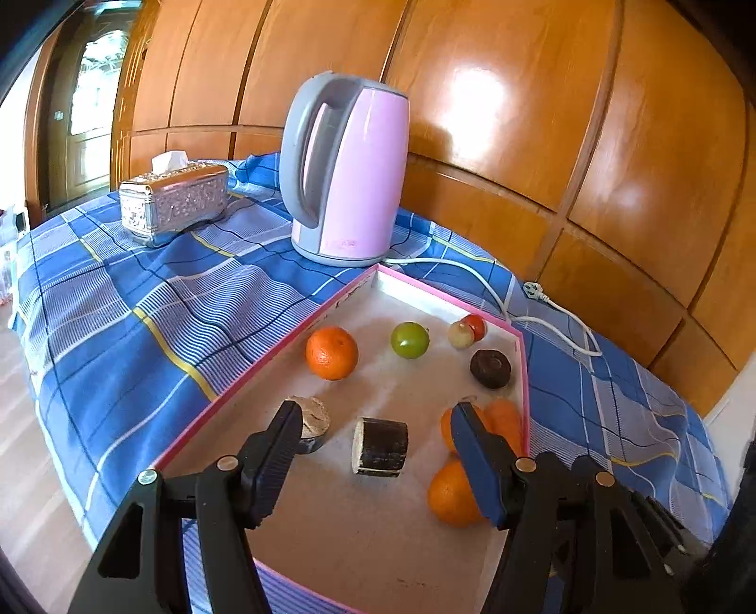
Q1. Compare the carrot at pixel [508, 418] with the silver tissue box at pixel [173, 203]: which one is closer to the camera?
A1. The carrot.

Q2. Which is at a greater distance from the camera, the pink-rimmed tray at pixel [265, 364] or the red tomato at pixel [475, 326]?
A2. The red tomato.

Q3. Check which of the pink kettle at pixel [350, 170] and the dark round fruit at pixel [490, 369] is farther from the camera.
A3. The pink kettle.

Q4. What's the green fruit at pixel [410, 340]'s width?
A4. Roughly 3.4 centimetres.

